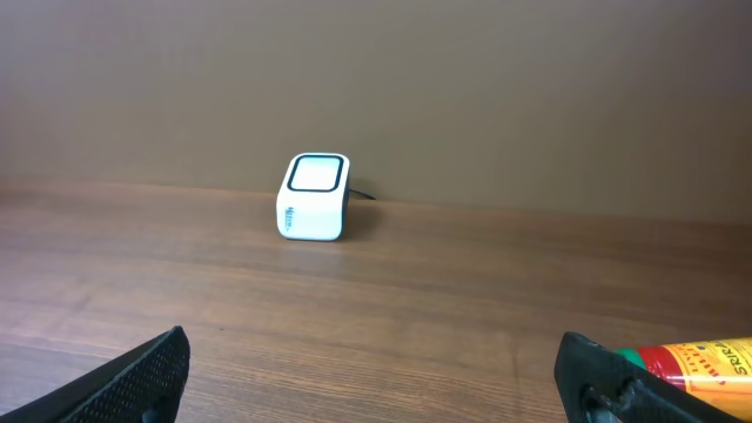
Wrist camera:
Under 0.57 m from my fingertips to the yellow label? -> yep
